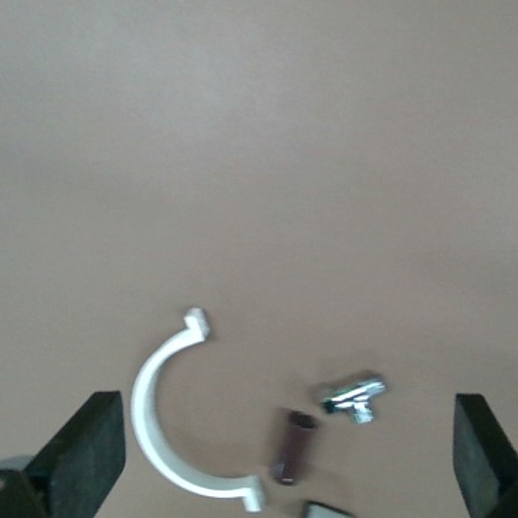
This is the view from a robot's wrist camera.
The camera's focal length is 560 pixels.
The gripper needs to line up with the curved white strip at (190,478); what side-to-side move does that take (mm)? left 121 millimetres
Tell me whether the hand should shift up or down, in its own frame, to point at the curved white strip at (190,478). down
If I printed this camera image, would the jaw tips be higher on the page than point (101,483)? yes
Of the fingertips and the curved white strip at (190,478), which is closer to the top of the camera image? the fingertips
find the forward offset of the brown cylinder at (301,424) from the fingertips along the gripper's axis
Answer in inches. 13.6 inches
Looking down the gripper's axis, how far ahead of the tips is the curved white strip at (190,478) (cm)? 36.0 centimetres
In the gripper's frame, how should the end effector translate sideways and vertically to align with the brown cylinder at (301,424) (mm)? left 11 millimetres; down 166 millimetres
